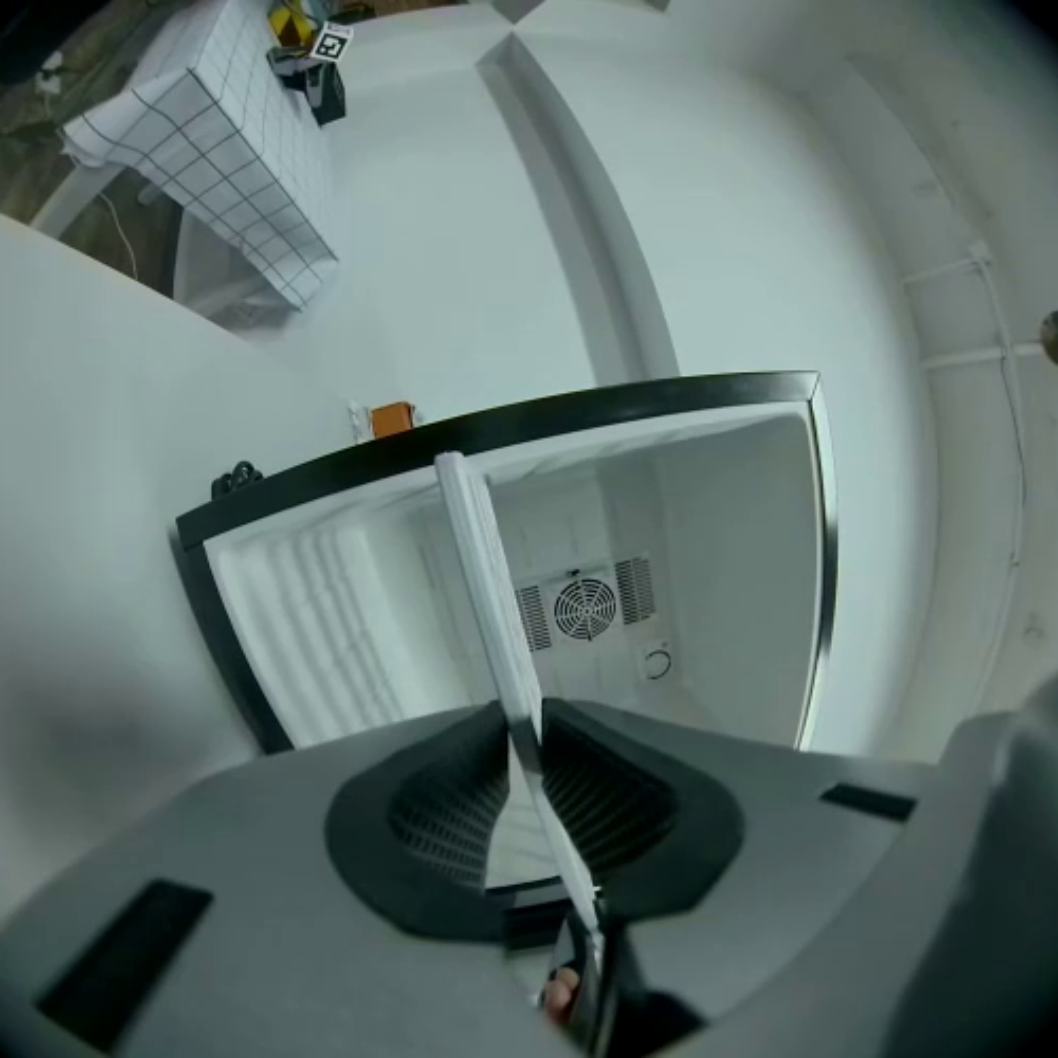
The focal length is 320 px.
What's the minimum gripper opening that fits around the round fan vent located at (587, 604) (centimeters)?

8.3 centimeters or so.

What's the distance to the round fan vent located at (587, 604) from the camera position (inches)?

Its depth is about 16.0 inches.

